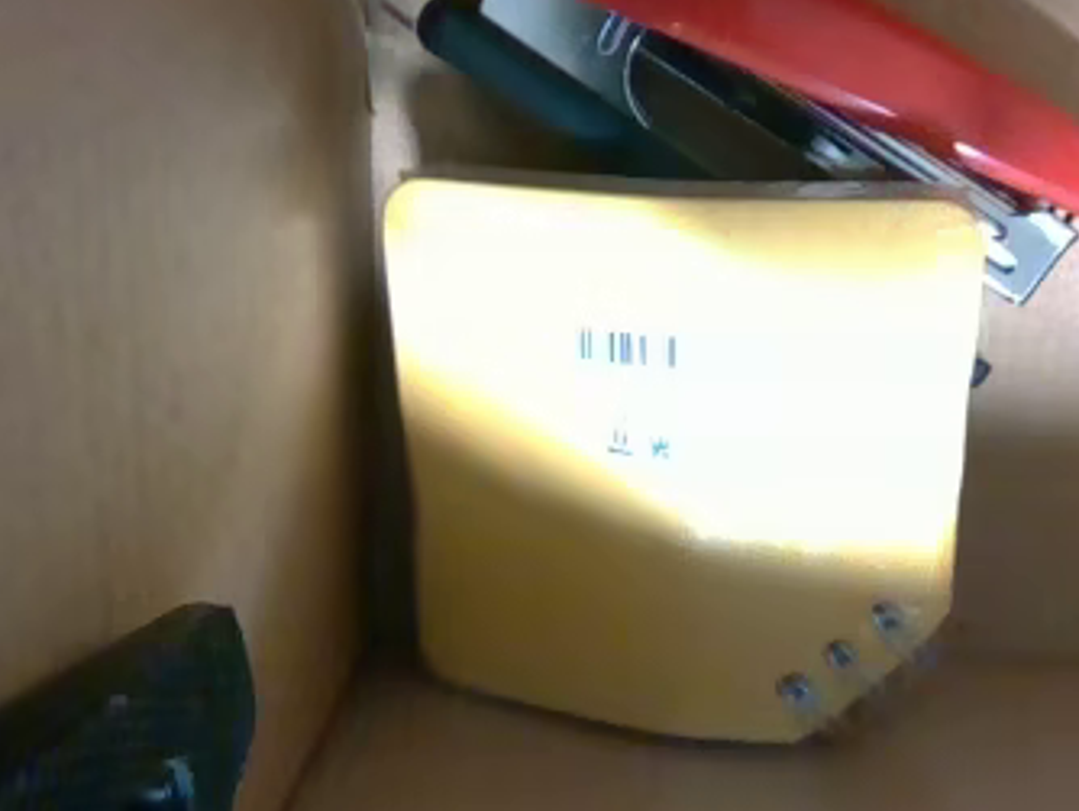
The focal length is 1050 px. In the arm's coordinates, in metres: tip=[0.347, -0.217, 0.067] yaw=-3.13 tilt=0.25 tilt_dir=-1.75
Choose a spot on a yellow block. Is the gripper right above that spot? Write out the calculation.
Yellow block: pixel (689, 357)
Spot straight below the gripper: (661, 464)
Gap right in the image ≈ 0.004 m
Gap up in the image ≈ 0.016 m
Image right, in the arm's axes = (cos(yaw), sin(yaw)) = (cos(-3.13), sin(-3.13)) = (-1.000, -0.012)
Image up, in the arm's axes = (-sin(yaw), cos(yaw)) = (0.012, -1.000)
Move = gap right · image right + gap up · image up = 0.004 · (-1.000, -0.012) + 0.016 · (0.012, -1.000) = (-0.004, -0.016) m
Goal = tip + move = (0.347, -0.217) + (-0.004, -0.016) = (0.343, -0.233) m
Distance to move = √((-0.004)² + (-0.016)²) = 0.016 m
Lined up (within 0.02 m)? 0.016 < 0.02, so yes
